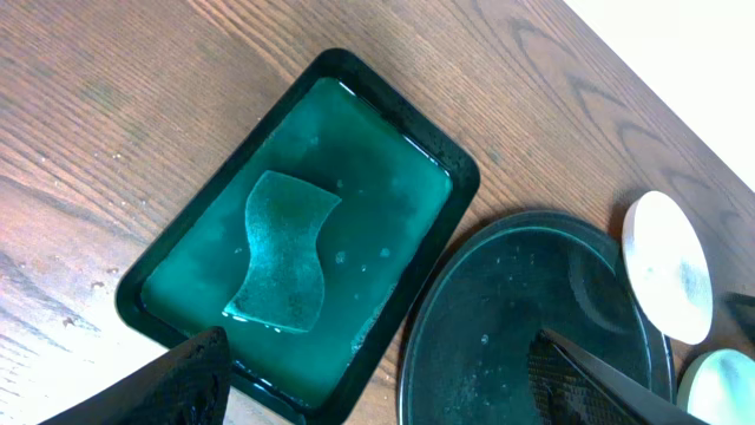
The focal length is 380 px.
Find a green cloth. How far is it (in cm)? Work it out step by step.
Location: (283, 255)
Edge pixels: (269, 327), (299, 180)
Apparent size = √((299 - 269)² + (327 - 180)²) = 150 px
True size ≈ 12.4 cm
Distance from the camera = focal length · true size / apparent size = 380 · 12.4 / 150 = 31.4 cm
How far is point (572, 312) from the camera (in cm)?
42.5
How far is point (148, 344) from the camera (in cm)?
28.0
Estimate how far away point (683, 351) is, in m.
0.492
